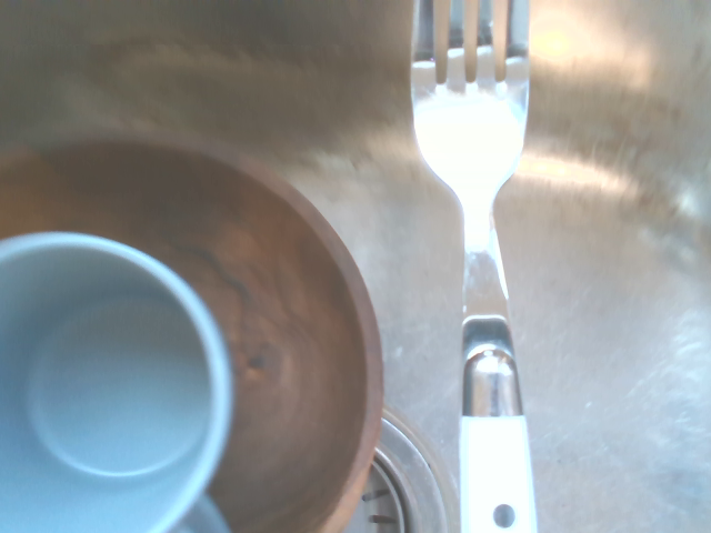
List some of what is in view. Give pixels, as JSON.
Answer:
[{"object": "brown wooden bowl", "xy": [290, 334]}, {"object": "grey-blue mug", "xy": [106, 389]}]

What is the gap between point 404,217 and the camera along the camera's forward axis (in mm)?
252

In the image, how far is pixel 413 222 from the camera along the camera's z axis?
252 millimetres
